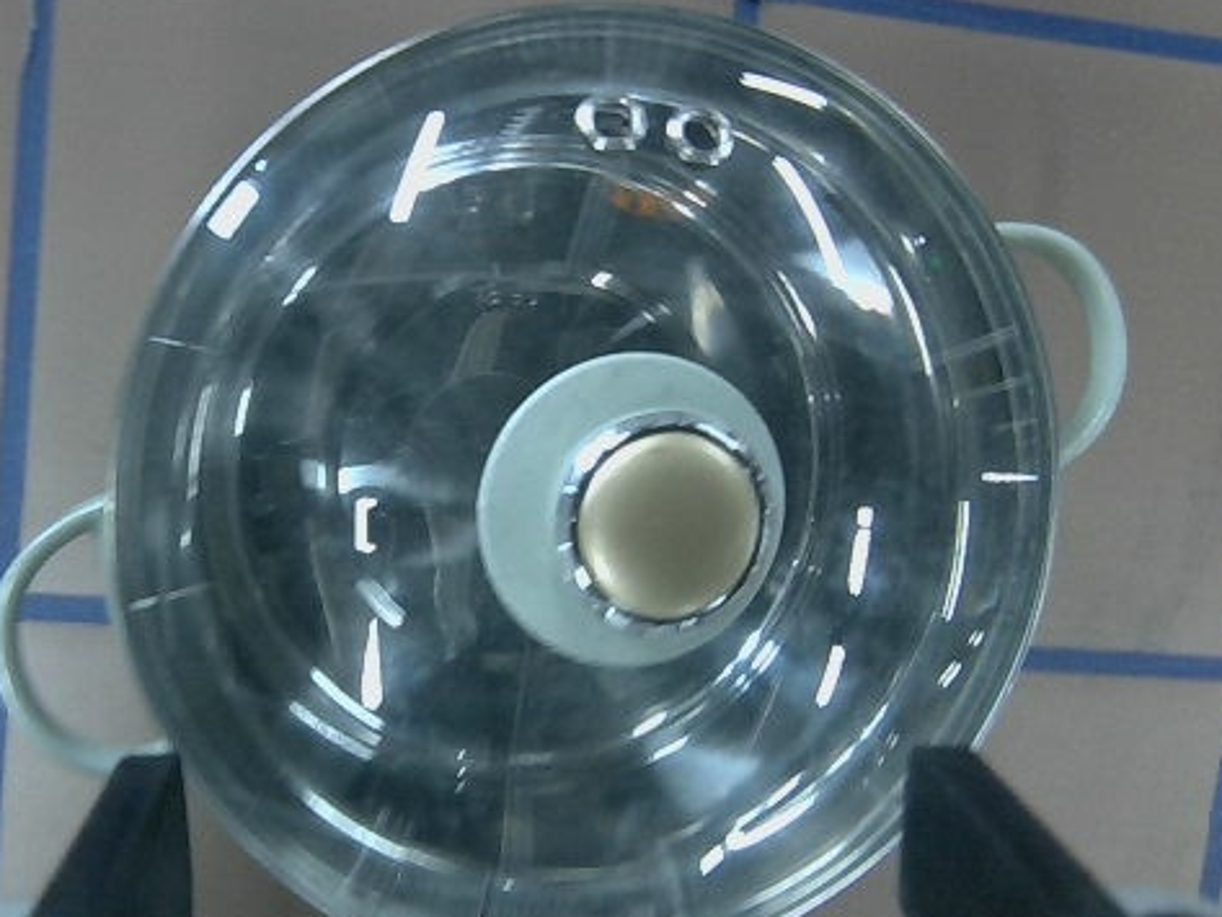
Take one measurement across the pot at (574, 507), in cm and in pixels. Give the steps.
Physical span ≈ 22.8 cm
Edge pixels: (165, 275), (996, 705)
Apparent span = √((996 - 165)² + (705 - 275)²) = 936 px
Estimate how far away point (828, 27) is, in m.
0.43
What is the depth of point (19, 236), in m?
0.40
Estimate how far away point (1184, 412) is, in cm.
46.7
